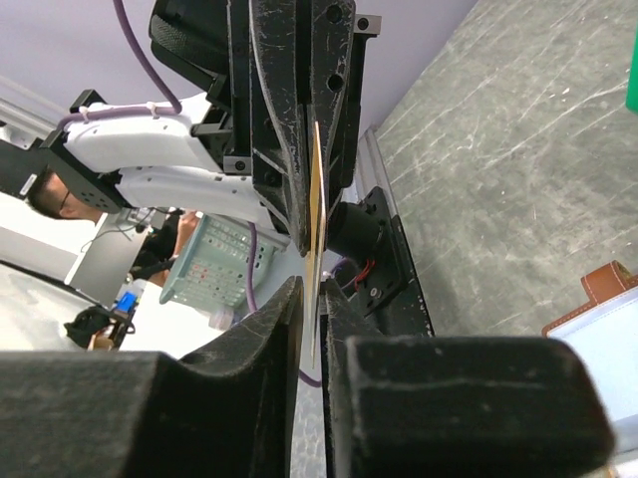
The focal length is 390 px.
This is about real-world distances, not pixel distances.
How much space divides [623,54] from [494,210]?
153mm

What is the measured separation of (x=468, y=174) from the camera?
410mm

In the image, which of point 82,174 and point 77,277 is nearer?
point 82,174

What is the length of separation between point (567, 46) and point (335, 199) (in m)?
0.307

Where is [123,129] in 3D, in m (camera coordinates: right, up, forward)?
(-0.198, 0.103, 0.378)

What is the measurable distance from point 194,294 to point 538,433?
35.65 inches

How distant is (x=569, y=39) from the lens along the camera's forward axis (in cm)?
36.6

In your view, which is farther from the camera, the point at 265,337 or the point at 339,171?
the point at 339,171

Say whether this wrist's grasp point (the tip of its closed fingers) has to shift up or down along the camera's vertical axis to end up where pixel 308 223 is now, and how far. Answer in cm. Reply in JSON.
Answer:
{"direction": "up", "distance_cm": 2.2}

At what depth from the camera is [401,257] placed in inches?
17.50

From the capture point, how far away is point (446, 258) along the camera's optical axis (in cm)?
38.2

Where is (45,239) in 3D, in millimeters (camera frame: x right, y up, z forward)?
(-1901, -22, 2622)

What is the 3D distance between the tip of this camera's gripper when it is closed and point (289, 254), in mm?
652

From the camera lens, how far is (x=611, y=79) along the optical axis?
30.5 cm

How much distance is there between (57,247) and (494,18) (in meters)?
3.005

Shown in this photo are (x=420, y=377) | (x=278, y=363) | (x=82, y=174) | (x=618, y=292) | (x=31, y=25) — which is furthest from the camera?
(x=31, y=25)

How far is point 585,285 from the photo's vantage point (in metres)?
0.236

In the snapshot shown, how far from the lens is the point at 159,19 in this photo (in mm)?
248

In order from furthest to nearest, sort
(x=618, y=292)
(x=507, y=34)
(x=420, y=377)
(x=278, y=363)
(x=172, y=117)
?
(x=507, y=34) → (x=172, y=117) → (x=618, y=292) → (x=278, y=363) → (x=420, y=377)

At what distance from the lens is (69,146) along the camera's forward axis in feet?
1.343

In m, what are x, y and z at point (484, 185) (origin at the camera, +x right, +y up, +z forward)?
(0.154, 0.049, 0.380)

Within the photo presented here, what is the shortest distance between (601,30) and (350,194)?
0.390m

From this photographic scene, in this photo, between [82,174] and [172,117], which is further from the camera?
[82,174]

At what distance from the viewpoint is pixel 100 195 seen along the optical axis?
0.460 meters

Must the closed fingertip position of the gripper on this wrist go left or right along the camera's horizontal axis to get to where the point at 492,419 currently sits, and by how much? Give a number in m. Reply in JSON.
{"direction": "right", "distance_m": 0.016}

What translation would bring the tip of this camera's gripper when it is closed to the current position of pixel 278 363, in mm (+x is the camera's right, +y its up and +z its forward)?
(-6, -8, -74)

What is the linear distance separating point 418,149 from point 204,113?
0.966ft
